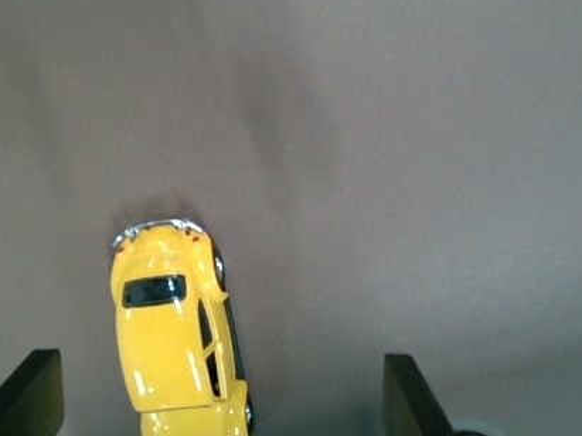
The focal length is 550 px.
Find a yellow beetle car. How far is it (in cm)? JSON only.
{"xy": [180, 358], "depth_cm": 21.7}
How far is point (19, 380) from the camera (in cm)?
13.0
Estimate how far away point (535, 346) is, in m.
0.236
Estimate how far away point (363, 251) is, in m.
0.237
